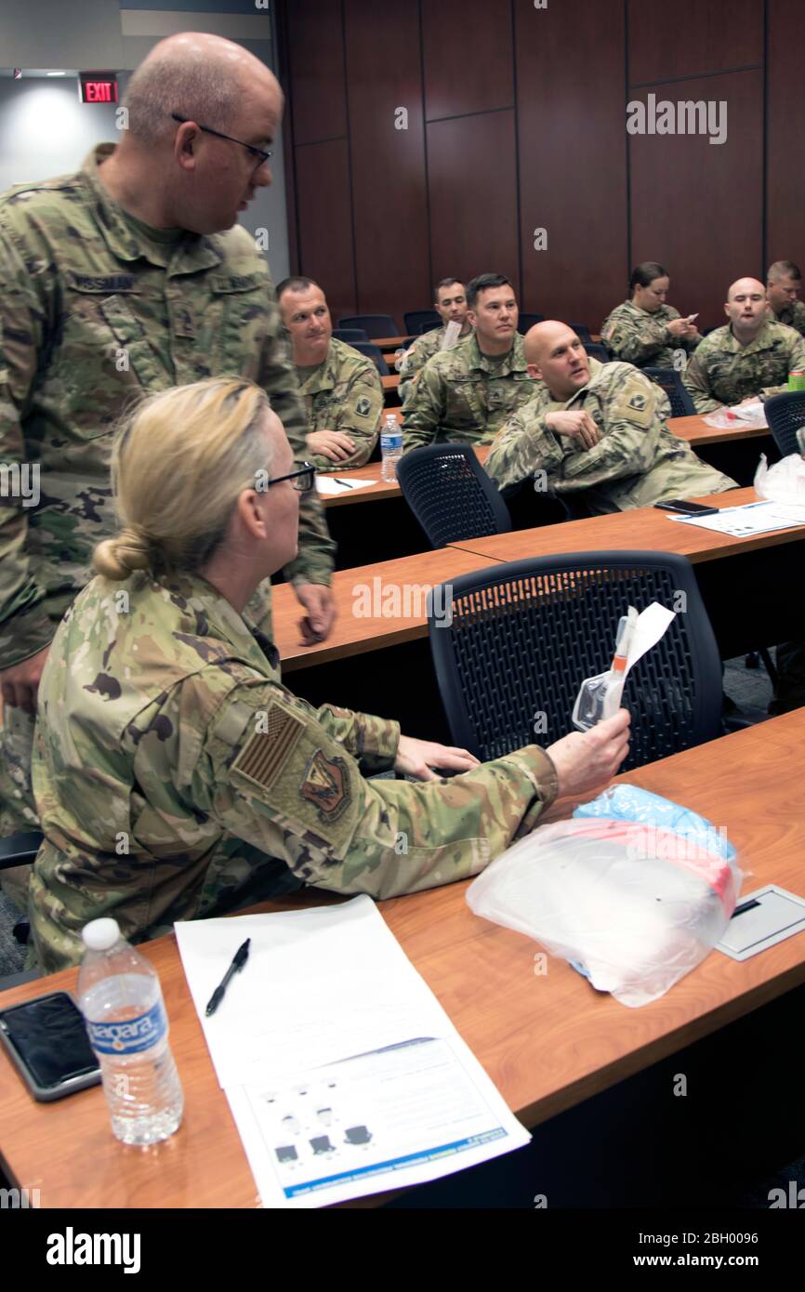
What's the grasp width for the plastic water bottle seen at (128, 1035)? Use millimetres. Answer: That'd be about 71 millimetres.
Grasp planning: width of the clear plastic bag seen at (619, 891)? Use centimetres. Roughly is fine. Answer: I'd estimate 29 centimetres.
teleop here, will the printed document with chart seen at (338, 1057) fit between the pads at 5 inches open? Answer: Nope.
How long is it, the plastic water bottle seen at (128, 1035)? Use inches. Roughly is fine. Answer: About 8 inches.
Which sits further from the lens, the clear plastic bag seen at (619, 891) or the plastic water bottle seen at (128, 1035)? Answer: The clear plastic bag is more distant.
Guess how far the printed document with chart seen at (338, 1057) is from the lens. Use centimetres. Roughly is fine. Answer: I'd say 174 centimetres.
